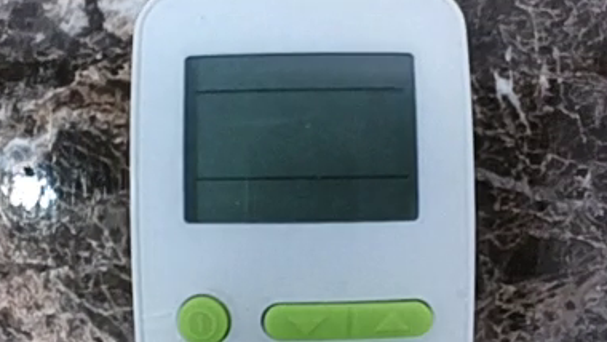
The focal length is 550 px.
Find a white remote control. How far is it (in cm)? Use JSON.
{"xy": [302, 167], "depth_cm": 8.3}
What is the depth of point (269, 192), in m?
0.083
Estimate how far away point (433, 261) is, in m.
0.083
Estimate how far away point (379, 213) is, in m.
0.083
